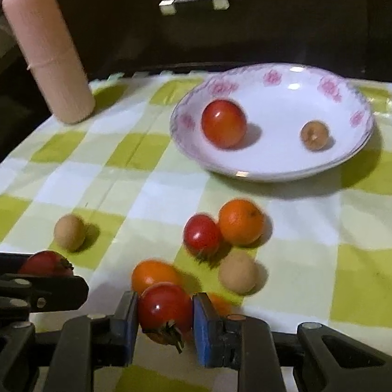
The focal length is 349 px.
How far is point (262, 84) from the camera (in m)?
0.346
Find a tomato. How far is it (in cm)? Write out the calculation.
Pixel: (202, 235)
Edge pixels: (185, 224), (219, 249)
Size in the image = sqrt((219 - 185)^2 + (249 - 224)^2) = 42 px
Actual size ≈ 2.9 cm
Depth = focal length * actual size / size in the image = 349 * 2.9 / 42 = 24.1 cm
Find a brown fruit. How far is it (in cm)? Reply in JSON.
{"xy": [237, 272], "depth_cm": 20.8}
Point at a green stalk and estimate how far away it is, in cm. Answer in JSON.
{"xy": [172, 334], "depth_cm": 13.3}
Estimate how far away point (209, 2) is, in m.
0.379
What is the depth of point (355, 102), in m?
0.272
